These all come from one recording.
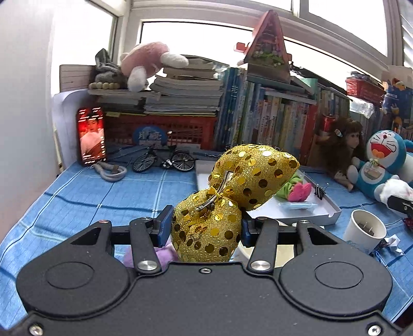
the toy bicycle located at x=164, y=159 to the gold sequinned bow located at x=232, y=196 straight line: 41.6 centimetres.
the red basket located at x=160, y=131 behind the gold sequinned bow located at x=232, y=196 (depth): 43.3 centimetres.
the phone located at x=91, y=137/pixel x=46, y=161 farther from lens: The phone located at x=91, y=137.
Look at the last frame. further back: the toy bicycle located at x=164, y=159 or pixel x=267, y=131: Pixel x=267, y=131.
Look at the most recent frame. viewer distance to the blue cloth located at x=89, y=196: 34.4 centimetres.
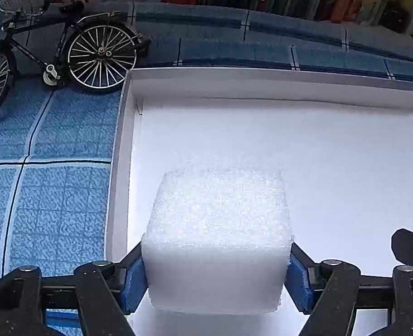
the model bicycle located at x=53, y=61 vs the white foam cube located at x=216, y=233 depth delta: 13.9 centimetres.
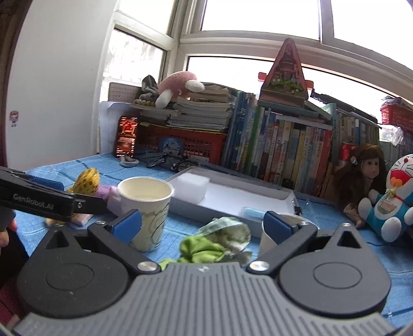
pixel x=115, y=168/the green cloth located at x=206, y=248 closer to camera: The green cloth located at x=206, y=248.
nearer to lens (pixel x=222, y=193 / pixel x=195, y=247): Pixel x=195, y=247.
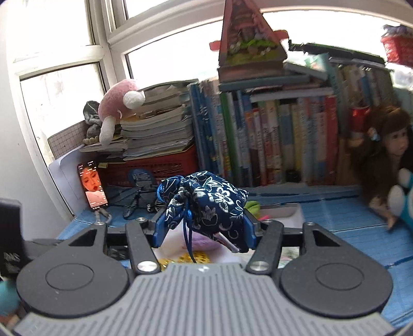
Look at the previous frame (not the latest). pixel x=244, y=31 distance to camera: 72.8 centimetres.
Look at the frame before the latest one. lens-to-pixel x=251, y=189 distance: 53.2 centimetres.
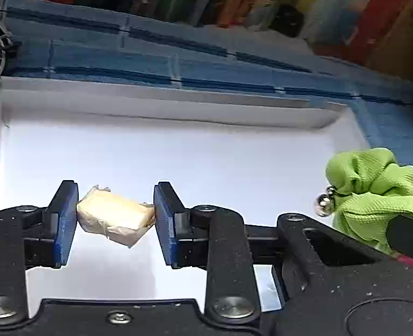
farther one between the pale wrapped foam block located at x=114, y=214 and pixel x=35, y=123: Pixel x=35, y=123.
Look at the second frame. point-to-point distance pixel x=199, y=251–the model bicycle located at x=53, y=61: 22.9 centimetres.
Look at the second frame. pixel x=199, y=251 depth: 12.1 centimetres.
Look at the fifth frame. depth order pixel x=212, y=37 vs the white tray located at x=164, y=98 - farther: Pixel x=212, y=37.
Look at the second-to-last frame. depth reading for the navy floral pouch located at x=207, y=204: 11.7 centimetres.
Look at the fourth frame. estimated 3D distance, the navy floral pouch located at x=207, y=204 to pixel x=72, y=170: 59.8 centimetres.
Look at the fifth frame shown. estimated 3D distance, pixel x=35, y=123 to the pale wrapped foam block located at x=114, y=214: 14.8 centimetres.
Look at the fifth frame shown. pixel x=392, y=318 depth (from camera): 6.3 centimetres.
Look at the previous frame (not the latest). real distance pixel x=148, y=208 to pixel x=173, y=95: 30.1 centimetres.
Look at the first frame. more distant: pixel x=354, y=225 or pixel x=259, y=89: Pixel x=259, y=89.
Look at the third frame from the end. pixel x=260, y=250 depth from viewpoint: 19.8 centimetres.
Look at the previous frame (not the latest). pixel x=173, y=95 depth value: 45.6 centimetres.
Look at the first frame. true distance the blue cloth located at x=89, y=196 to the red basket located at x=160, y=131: 28.9 centimetres.
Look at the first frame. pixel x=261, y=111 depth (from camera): 60.4 centimetres.
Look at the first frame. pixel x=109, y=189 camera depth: 37.6 centimetres.
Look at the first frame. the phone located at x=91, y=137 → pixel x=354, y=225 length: 62.0 centimetres.
